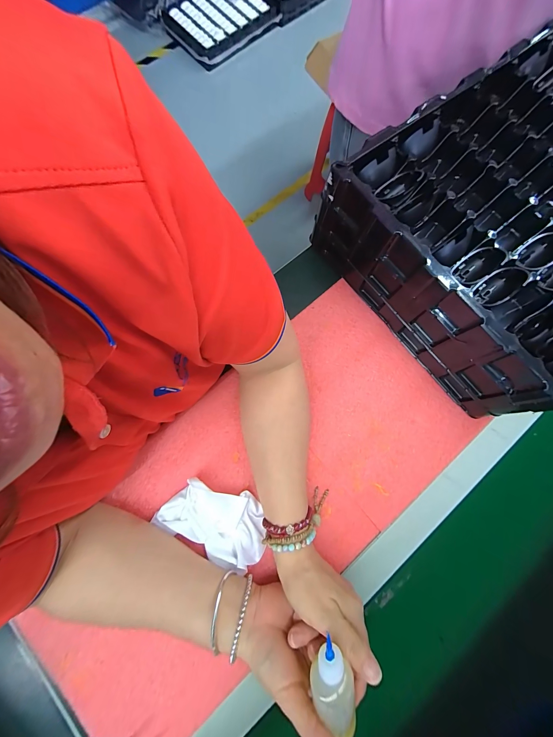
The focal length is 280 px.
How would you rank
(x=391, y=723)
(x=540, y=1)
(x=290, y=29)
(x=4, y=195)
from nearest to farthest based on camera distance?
(x=4, y=195) < (x=540, y=1) < (x=391, y=723) < (x=290, y=29)

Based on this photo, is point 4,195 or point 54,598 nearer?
point 4,195

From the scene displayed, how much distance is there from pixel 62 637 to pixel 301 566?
0.279 metres

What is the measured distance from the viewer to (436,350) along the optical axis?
32.1cm

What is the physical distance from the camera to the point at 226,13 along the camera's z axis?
1202 mm

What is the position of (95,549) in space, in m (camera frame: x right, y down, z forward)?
(-0.174, 0.175, 0.291)

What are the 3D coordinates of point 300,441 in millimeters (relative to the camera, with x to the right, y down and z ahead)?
(28, 76, 301)

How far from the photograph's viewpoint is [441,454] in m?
0.345

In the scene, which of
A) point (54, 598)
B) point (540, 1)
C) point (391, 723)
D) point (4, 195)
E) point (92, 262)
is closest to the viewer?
point (4, 195)

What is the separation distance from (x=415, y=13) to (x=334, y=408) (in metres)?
0.537

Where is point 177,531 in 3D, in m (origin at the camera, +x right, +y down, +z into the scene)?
(-0.109, 0.182, 0.330)

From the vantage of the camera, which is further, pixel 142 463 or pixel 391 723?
pixel 391 723

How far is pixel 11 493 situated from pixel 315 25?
7.406 feet

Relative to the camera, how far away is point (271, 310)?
229 mm

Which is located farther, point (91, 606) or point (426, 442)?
point (426, 442)

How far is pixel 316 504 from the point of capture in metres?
0.338

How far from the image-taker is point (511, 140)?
32.4 centimetres

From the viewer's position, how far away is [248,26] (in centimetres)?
117.1

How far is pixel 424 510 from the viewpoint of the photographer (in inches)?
13.37

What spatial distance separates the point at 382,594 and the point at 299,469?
0.633 ft

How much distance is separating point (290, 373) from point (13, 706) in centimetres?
44.9

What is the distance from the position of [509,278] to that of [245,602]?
433mm

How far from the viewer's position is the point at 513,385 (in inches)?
10.62
